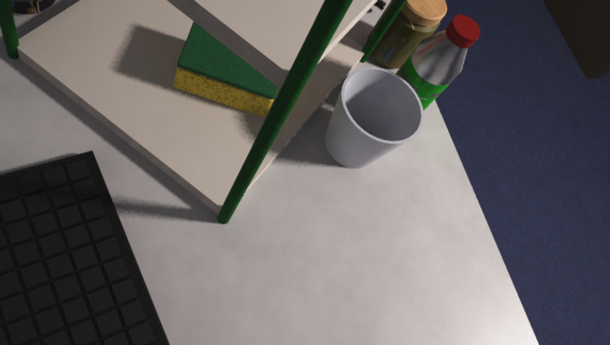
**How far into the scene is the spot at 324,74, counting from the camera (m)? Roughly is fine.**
The spot at 324,74 sits about 0.59 m away.

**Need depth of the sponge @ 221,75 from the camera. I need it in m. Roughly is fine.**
Close to 0.50 m.

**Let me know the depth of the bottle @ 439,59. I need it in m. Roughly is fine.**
0.52 m or so.

